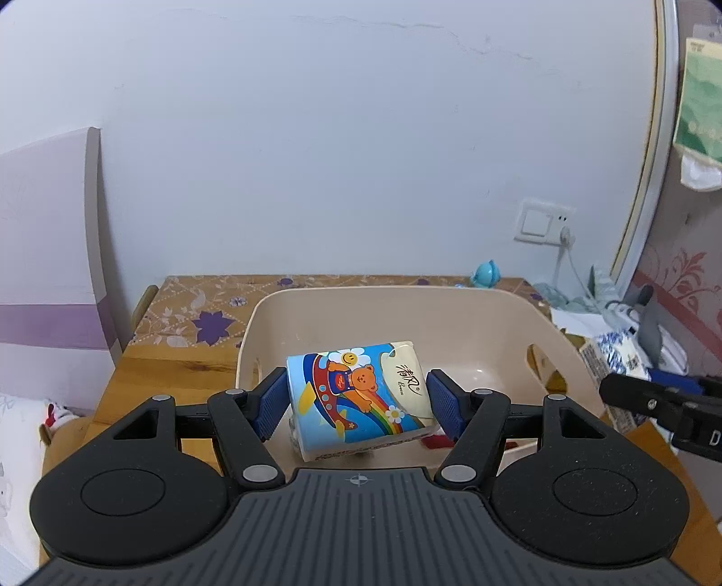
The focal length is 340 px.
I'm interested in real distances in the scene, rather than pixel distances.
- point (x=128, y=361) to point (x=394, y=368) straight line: 15 inches
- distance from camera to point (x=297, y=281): 23 inches
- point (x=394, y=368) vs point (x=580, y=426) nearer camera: point (x=580, y=426)
